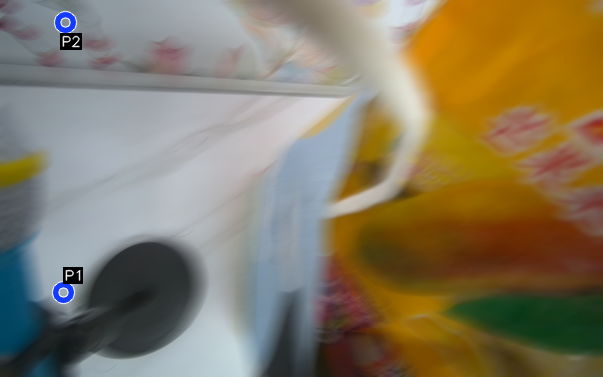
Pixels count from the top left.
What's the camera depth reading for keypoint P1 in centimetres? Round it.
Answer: 23
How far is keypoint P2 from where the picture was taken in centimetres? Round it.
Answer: 25
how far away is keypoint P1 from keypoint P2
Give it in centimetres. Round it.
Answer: 29
